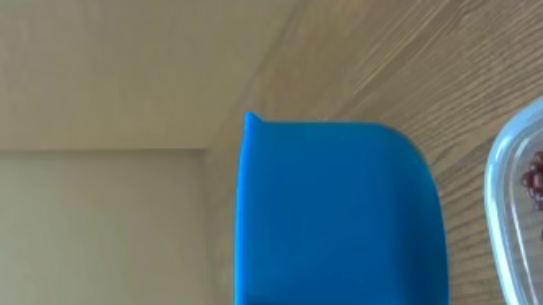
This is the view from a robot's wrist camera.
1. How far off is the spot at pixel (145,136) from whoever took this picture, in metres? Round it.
about 1.08 m
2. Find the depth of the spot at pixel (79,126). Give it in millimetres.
about 970 mm
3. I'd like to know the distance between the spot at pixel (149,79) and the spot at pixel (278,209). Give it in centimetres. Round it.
about 76 cm
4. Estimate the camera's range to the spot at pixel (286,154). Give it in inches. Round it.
about 4 in
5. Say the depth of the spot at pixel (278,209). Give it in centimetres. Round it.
about 10 cm
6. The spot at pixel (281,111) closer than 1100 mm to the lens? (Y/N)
Y
